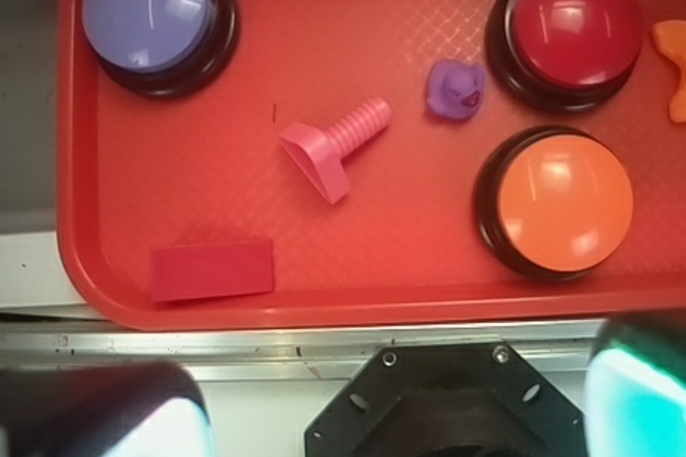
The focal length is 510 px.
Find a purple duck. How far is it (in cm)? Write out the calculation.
Position in the image: (455, 84)
Edge pixels: (426, 87), (482, 92)
Size in the image = √((482 − 426)² + (92 − 87)²) = 56 px
Physical size ≈ 3.2 cm
Distance = focal length × physical size ÷ size in the image = 510 × 3.2 ÷ 56 = 29.1 cm
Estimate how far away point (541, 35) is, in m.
0.275
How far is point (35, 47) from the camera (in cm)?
30.7
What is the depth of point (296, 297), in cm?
29.5
